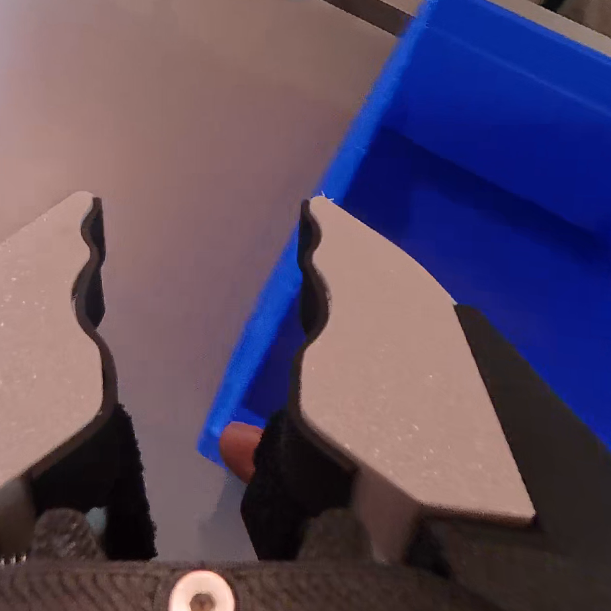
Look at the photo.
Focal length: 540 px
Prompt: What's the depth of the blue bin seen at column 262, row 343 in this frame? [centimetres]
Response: ~19.2 centimetres

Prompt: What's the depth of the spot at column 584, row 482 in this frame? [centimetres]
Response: ~7.7 centimetres

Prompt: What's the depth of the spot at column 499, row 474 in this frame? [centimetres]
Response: ~7.6 centimetres

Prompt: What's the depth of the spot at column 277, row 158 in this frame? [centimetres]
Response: ~34.8 centimetres

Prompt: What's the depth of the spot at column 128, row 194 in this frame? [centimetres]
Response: ~29.2 centimetres

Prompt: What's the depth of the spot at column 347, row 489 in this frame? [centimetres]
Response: ~7.3 centimetres

